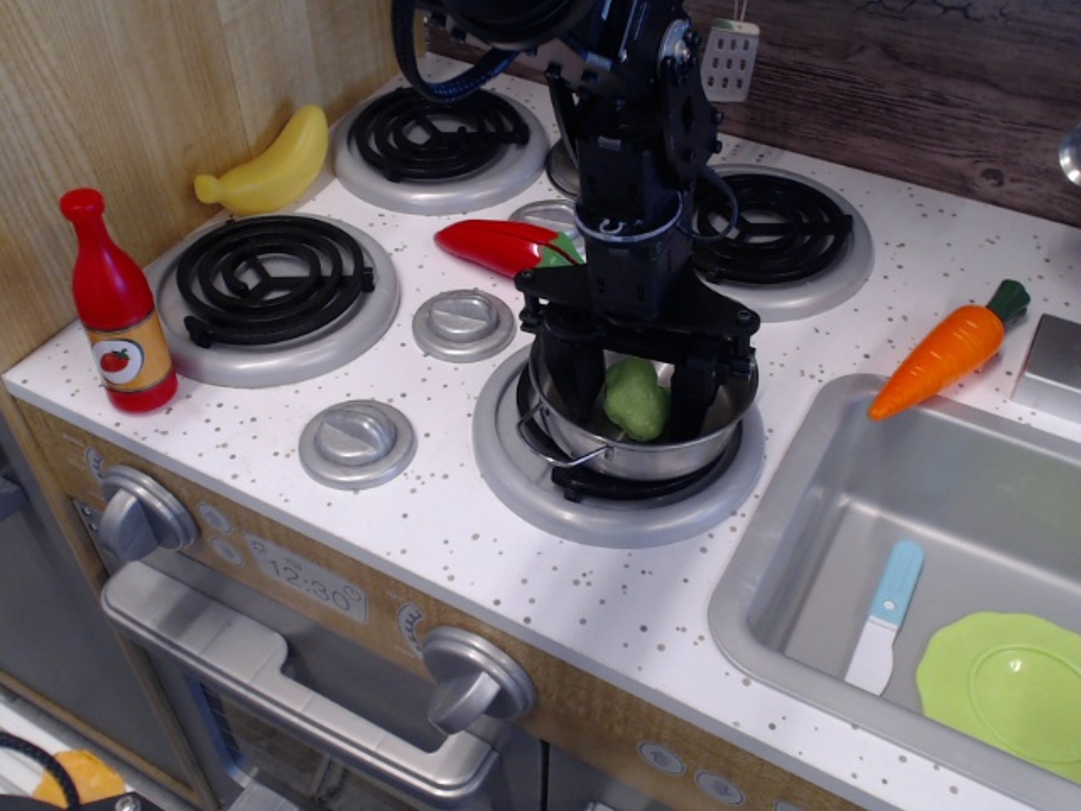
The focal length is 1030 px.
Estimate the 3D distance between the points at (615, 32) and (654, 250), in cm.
9.5
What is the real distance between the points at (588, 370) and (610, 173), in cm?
11.9
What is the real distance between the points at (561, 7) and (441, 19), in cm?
5.0
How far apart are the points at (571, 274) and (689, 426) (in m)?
0.080
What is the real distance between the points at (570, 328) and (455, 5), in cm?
17.9
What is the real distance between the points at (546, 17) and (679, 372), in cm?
17.9
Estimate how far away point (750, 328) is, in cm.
39.0
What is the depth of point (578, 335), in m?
0.429
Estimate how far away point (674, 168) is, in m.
0.346
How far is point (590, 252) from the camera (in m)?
0.383
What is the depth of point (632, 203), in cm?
35.8
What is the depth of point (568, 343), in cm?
42.1
